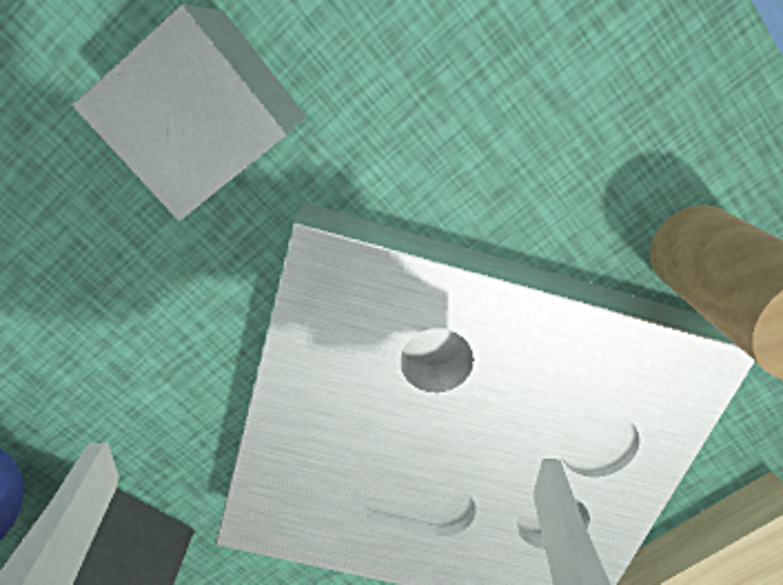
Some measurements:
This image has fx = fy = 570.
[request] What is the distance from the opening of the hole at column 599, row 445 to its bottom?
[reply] Around 0.003 meters.
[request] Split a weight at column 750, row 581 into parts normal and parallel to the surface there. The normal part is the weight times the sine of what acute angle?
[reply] Around 90°.
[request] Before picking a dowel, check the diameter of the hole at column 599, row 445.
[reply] Around 0.026 meters.
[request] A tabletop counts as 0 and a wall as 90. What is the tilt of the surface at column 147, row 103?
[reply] Around 0°.
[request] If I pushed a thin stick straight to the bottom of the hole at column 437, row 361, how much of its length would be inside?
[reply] Around 0.017 meters.
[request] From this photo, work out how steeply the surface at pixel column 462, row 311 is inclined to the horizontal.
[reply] Around 0°.
